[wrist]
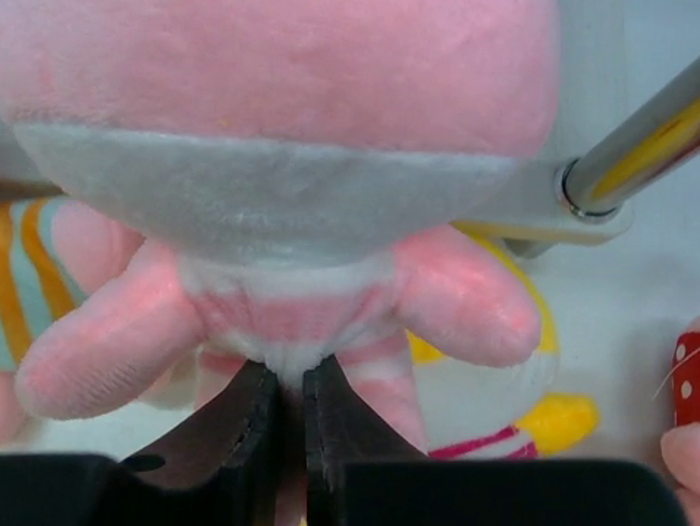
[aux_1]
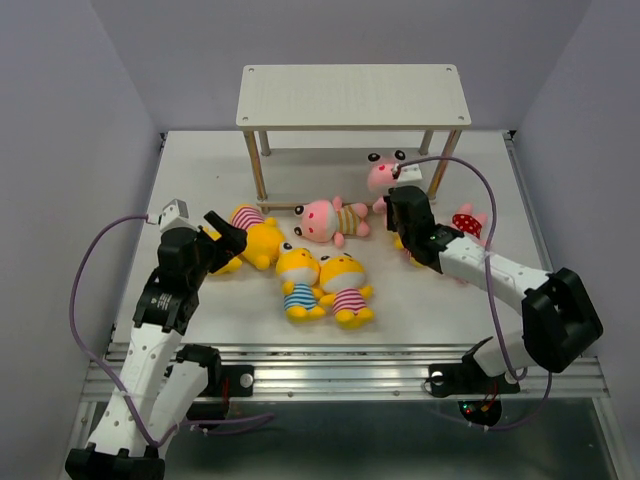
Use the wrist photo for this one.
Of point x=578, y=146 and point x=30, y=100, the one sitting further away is point x=578, y=146.
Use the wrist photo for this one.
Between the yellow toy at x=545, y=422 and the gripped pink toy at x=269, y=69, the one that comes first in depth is the gripped pink toy.
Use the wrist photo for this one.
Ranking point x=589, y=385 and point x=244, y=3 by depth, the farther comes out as point x=589, y=385.
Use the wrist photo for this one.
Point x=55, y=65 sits nine centimetres from the camera.
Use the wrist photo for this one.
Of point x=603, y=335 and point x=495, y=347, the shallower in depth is point x=495, y=347.
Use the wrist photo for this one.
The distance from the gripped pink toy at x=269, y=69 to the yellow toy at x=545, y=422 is twenty centimetres.
